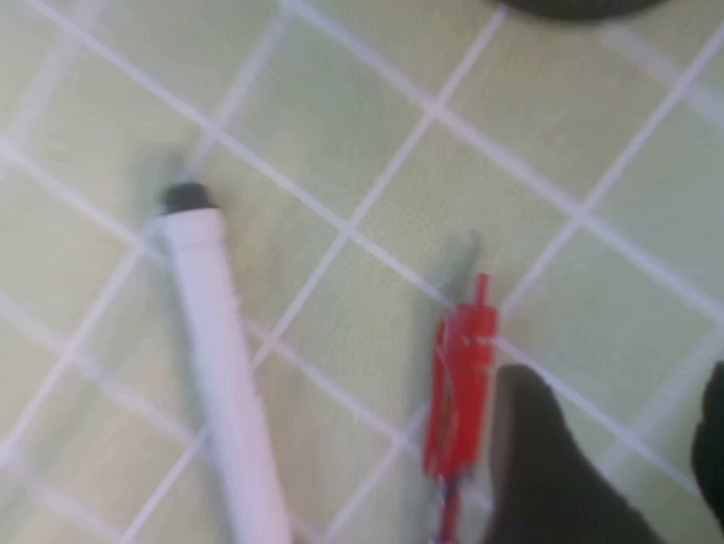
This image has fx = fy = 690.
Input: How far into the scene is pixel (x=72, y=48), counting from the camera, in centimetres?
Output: 19.9
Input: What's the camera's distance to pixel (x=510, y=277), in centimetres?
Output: 19.7
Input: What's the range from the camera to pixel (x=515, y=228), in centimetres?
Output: 19.5
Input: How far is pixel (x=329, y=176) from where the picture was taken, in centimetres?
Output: 19.8
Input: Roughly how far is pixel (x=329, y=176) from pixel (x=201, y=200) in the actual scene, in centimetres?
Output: 3.7
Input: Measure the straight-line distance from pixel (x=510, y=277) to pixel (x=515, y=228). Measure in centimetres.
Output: 1.4
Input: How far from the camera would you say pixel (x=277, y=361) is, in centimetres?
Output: 20.8
